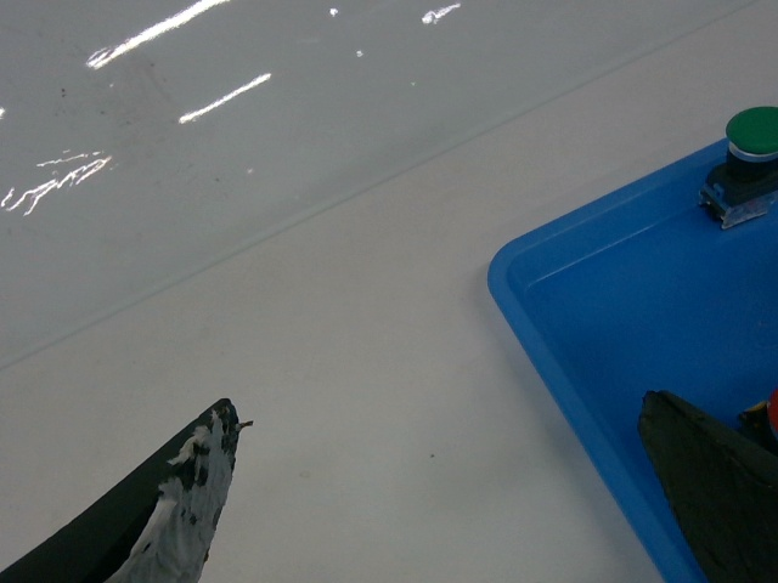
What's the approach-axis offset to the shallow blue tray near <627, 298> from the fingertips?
roughly 214 mm
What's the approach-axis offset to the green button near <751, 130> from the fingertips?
roughly 224 mm
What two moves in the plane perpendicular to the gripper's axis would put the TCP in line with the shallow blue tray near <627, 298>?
right 148 mm, then down 97 mm
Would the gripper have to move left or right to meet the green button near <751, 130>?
right
